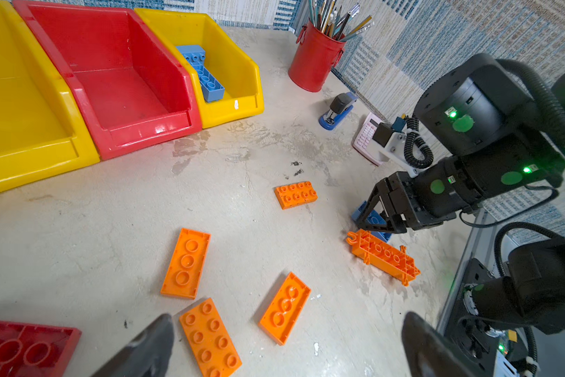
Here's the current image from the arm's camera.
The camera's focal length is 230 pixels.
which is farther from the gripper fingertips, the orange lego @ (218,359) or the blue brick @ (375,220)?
the blue brick
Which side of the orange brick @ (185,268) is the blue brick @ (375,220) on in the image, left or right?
right
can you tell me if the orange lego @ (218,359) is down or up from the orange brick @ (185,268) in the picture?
down
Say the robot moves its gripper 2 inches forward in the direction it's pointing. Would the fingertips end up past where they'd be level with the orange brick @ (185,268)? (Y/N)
N
